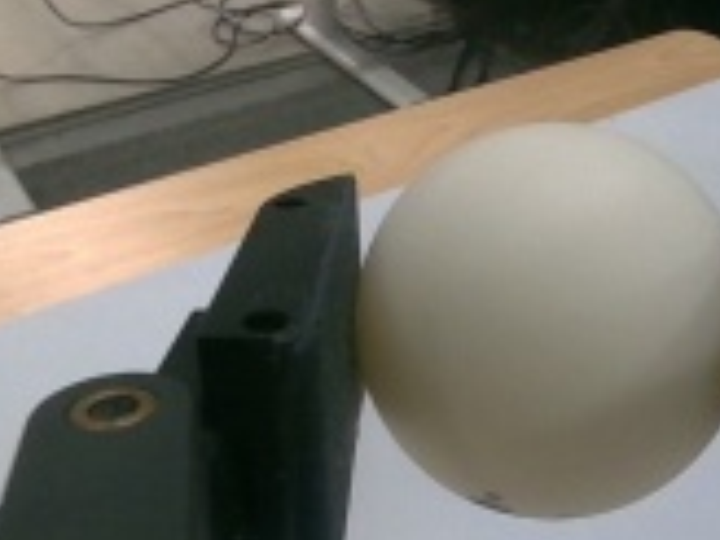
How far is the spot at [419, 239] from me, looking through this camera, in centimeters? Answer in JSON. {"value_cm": 10.0}
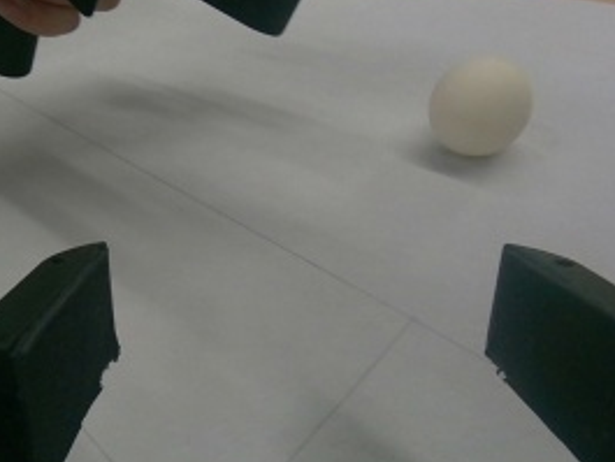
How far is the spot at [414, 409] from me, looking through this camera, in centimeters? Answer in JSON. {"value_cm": 14.1}
